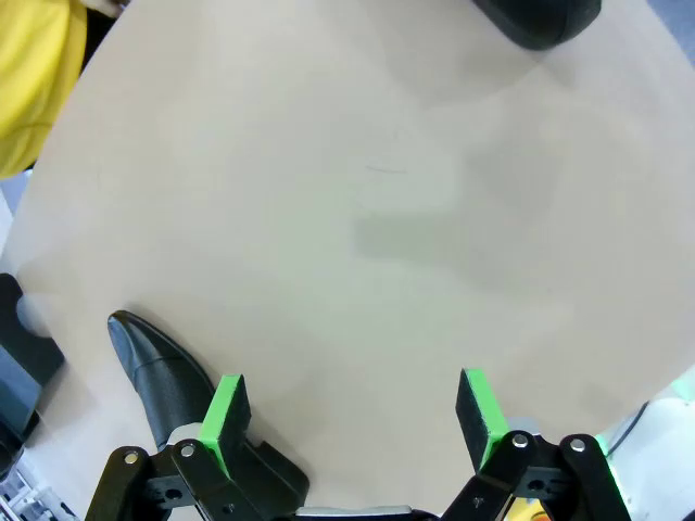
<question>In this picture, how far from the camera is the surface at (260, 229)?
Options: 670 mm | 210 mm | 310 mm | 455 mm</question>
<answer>310 mm</answer>
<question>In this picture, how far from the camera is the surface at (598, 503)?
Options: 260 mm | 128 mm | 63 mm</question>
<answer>63 mm</answer>
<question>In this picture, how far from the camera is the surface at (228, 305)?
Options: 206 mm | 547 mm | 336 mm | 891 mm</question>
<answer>336 mm</answer>
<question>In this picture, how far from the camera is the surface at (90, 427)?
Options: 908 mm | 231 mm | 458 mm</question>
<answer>458 mm</answer>
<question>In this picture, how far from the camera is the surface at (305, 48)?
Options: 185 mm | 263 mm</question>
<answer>263 mm</answer>
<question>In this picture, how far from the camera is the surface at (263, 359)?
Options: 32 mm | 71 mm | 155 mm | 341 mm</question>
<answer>341 mm</answer>
